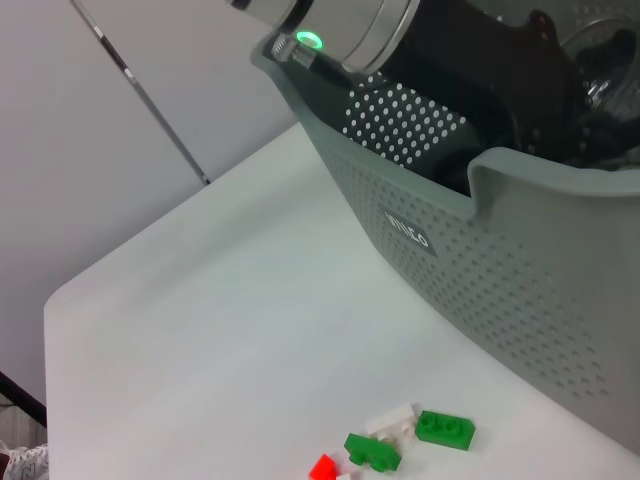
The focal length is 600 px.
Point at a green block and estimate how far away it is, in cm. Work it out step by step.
Position in the image: (438, 429)
Edge pixels: (417, 423), (472, 436)
Span in the image = √((472 - 417)² + (436 - 423)²) = 57 px
True span ≈ 3.2 cm
Depth = focal length × true span / span in the image = 600 × 3.2 / 57 = 33.7 cm
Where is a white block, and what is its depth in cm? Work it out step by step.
Position in the image: (396, 424)
Edge pixels: (369, 435), (415, 417)
Span in the image = √((415 - 369)² + (435 - 417)²) = 49 px
True span ≈ 3.1 cm
Depth = focal length × true span / span in the image = 600 × 3.1 / 49 = 38.0 cm
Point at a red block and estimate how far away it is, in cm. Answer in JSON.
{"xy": [325, 464], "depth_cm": 37.1}
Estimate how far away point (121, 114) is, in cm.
72.9
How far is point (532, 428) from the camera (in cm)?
33.9
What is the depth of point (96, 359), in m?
0.60
